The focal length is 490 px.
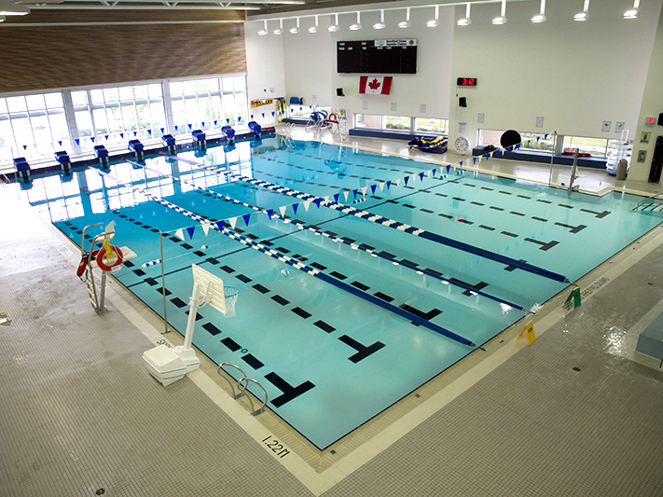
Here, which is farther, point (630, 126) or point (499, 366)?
point (630, 126)

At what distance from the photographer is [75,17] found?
1516cm

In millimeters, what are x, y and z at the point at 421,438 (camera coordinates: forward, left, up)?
(4353, -789, -1683)

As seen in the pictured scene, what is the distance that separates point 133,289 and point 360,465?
4747mm

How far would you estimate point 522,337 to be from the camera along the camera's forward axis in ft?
19.4

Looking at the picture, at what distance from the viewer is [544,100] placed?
13.6 meters

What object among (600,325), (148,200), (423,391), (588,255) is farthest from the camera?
(148,200)

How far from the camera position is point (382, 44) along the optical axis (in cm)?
1682

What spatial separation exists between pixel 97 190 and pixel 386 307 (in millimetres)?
9702

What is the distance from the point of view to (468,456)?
414 centimetres

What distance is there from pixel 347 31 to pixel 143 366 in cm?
1553

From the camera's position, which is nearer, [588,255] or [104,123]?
[588,255]

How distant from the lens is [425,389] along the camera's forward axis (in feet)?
16.8

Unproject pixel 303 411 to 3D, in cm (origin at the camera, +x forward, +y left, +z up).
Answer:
(484, 28, -162)

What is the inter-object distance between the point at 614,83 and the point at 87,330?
42.8 feet

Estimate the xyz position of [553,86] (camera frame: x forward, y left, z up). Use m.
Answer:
(13.33, -5.94, 4.35)

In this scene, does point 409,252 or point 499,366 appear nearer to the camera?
point 499,366

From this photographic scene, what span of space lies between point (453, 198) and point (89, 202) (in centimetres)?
882

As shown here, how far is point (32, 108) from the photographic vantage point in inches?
615

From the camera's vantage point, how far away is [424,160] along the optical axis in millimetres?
14932

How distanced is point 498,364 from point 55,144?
16435 millimetres

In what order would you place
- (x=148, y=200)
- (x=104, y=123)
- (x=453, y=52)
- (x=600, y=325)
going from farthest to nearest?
(x=104, y=123) > (x=453, y=52) > (x=148, y=200) > (x=600, y=325)

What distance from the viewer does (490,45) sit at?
1400 centimetres
